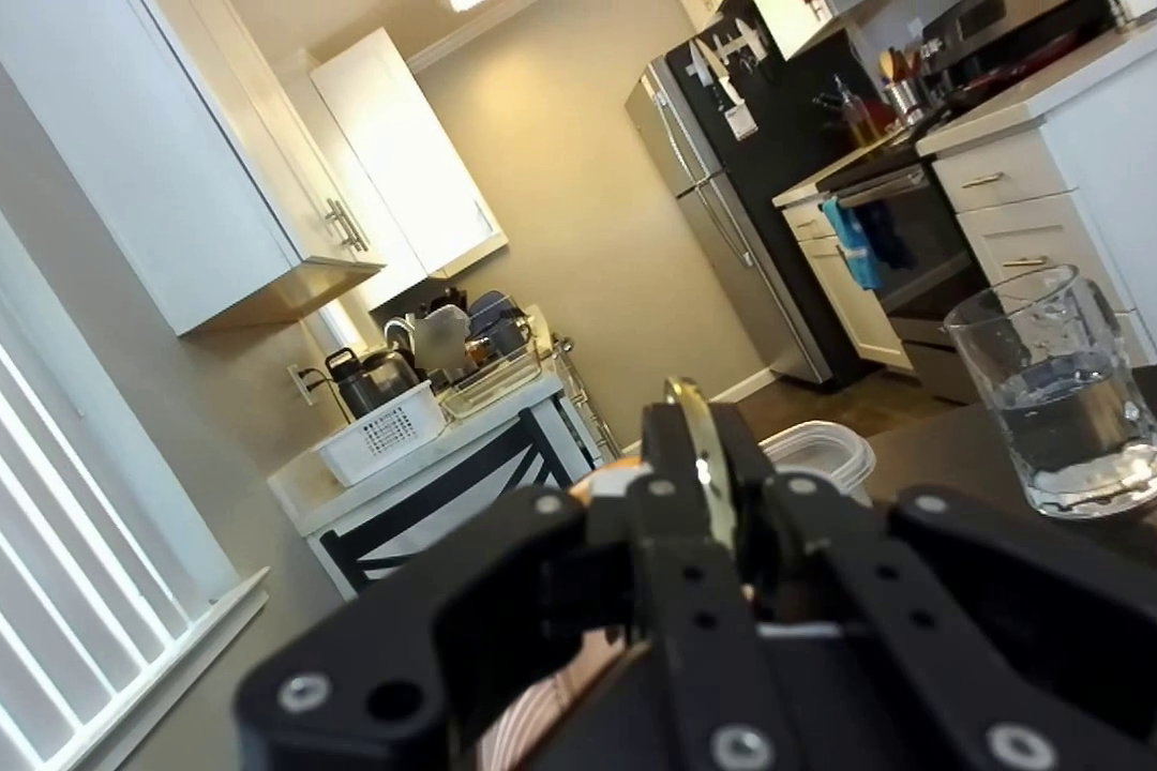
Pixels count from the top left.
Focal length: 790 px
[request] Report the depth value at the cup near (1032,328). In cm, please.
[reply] 51.8 cm
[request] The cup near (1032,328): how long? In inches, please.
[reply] 6.9 in
